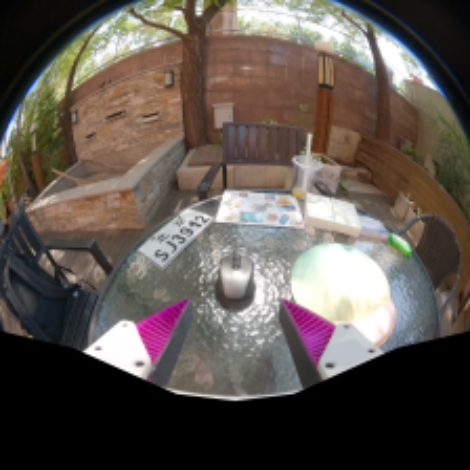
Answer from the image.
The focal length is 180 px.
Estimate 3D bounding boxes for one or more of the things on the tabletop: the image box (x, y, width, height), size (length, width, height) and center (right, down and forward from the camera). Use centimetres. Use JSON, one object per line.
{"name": "silver computer mouse", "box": [216, 252, 38, 54], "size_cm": [8.5, 5.6, 3.6], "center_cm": [0.0, 6.7, 29.0]}

